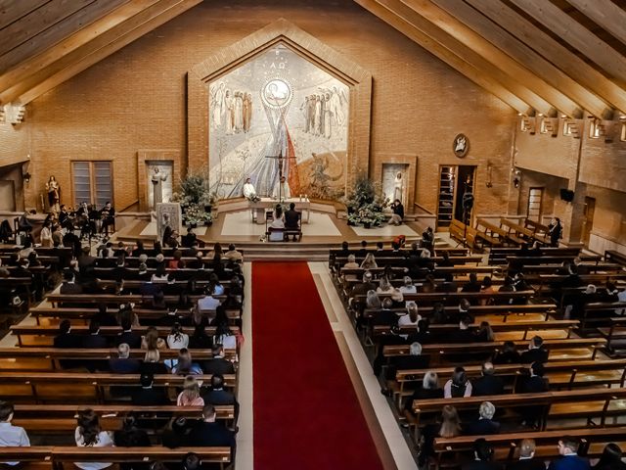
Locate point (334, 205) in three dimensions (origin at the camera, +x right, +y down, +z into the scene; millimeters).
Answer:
(749, -1063, 22406)

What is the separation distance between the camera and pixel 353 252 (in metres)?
15.2

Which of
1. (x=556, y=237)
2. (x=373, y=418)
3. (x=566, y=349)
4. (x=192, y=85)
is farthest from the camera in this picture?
(x=192, y=85)

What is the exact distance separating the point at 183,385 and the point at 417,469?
2.88 metres

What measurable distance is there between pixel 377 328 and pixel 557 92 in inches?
444

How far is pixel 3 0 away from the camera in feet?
30.0

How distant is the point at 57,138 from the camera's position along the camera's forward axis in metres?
21.3

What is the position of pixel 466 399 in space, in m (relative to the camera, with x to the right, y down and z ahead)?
(1.79, 1.91, 7.35)

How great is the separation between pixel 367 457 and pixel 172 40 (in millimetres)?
17363

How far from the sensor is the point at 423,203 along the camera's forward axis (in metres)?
22.7

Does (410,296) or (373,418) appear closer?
(373,418)

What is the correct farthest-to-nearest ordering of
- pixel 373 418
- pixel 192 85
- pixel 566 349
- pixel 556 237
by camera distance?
pixel 192 85, pixel 556 237, pixel 566 349, pixel 373 418

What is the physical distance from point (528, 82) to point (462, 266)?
6.14 m

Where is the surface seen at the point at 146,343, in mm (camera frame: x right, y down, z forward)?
(-2161, 1400, 8148)

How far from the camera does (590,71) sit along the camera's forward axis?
44.8 feet

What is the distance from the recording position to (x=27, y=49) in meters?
12.5

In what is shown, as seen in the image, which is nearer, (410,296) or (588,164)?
(410,296)

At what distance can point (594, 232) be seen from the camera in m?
19.7

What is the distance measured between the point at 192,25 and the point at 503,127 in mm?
11483

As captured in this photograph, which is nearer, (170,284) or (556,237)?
(170,284)

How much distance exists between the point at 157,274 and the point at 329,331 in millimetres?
3414

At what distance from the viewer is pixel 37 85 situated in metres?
19.6

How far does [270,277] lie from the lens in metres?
15.1
